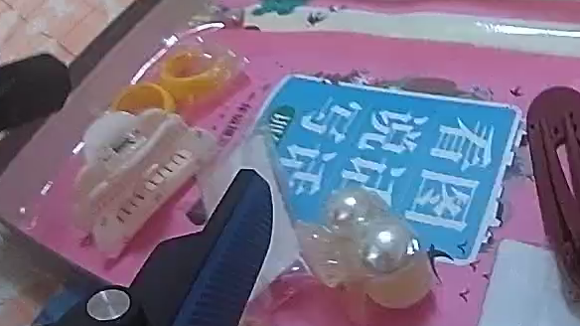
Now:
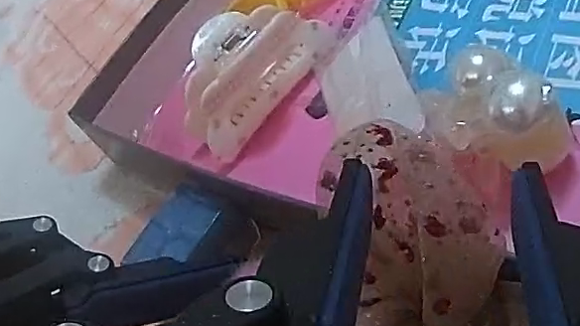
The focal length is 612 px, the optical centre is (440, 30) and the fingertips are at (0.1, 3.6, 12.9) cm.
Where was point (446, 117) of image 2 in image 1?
[318, 253]
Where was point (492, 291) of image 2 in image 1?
out of view
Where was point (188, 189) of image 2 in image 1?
[76, 286]
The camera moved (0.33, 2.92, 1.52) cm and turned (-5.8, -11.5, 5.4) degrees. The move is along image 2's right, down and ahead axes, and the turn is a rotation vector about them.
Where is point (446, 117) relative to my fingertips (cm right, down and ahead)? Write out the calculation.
Same point in image 1: (318, 253)
Lens distortion: too large to triangulate
Depth ~ 18.8 cm
Right of the camera = (x - centre x) * depth / focal length = (446 - 440) * 18.8 / 612 = 0.2 cm
Down from the camera = (y - centre y) * depth / focal length = (117 - 30) * 18.8 / 612 = 2.7 cm
Offset = (right, down, depth) - fingertips = (0.2, 2.7, 18.8) - (0.1, 3.6, 12.9) = (0.1, -0.9, 5.9) cm
Would closing now pinch that exact spot? no
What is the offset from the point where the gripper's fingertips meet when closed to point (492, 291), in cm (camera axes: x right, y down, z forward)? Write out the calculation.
Same point in image 1: out of view, so can't triangulate
Depth ~ 13.0 cm
Right of the camera ~ 1.2 cm
Down from the camera ~ 6.0 cm
Offset = (right, down, depth) - fingertips = (1.2, 6.0, 13.0) - (0.1, 3.6, 12.9) = (1.1, 2.4, 0.1) cm
Would closing now pinch that exact spot? no
